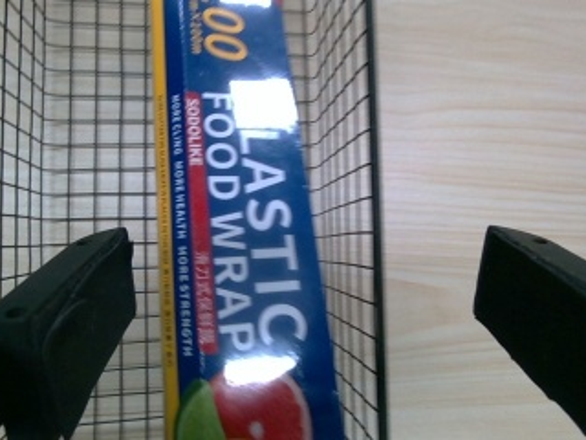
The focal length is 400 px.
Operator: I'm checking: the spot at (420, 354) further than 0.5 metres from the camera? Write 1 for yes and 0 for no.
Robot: 0
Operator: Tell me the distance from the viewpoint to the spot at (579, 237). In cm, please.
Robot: About 26.7 centimetres from the camera.
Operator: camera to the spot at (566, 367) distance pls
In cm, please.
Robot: About 7.5 centimetres.
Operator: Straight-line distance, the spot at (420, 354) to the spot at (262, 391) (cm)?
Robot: It's about 14.9 centimetres.
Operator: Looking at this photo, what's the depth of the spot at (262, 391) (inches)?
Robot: Depth: 4.6 inches.
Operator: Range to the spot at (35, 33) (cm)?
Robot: The spot at (35, 33) sits about 19.6 centimetres away.
